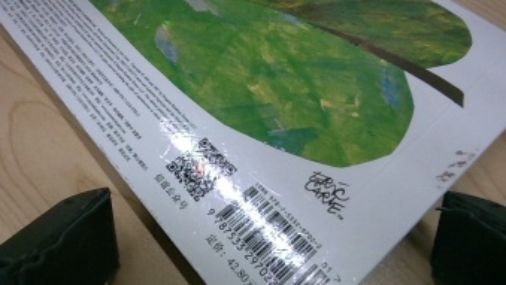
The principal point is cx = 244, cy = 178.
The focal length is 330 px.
Question: where is the barcode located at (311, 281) relative to the camera? answer as x, y, z in centimeters, using x right, y down, z forward.
Answer: (1.5, 2.3, 7.3)

Question: How many centimeters is the QR code from the camera along each axis? The axes are x right, y down, z forward; give signed x, y, z.
Answer: (-1.1, -0.3, 8.7)

Question: Give me the signed offset of the book from the camera along each of the axes x right, y down, z forward, in centimeters.
Answer: (1.2, -1.7, 9.1)

